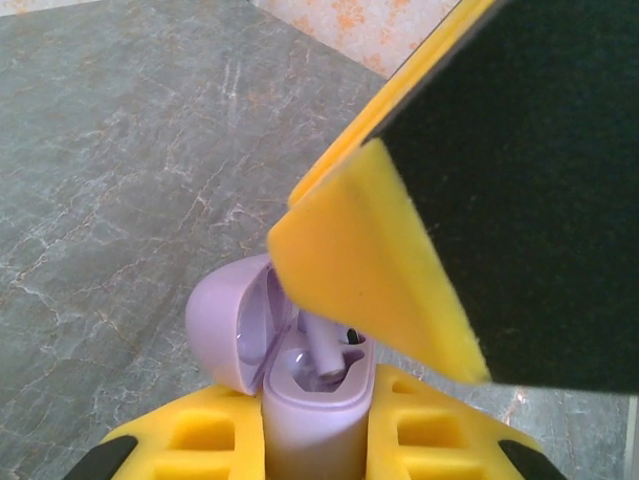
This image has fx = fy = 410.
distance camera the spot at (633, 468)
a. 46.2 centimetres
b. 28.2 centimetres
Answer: b. 28.2 centimetres
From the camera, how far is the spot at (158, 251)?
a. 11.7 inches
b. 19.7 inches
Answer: a. 11.7 inches
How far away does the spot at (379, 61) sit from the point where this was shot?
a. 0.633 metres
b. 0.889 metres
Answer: a. 0.633 metres
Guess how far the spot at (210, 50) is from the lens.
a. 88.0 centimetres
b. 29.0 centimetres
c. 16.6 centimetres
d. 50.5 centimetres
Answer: d. 50.5 centimetres
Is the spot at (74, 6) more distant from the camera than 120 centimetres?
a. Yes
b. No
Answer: b. No
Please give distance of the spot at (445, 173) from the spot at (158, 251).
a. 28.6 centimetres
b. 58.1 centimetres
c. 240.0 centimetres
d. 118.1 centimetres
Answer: a. 28.6 centimetres
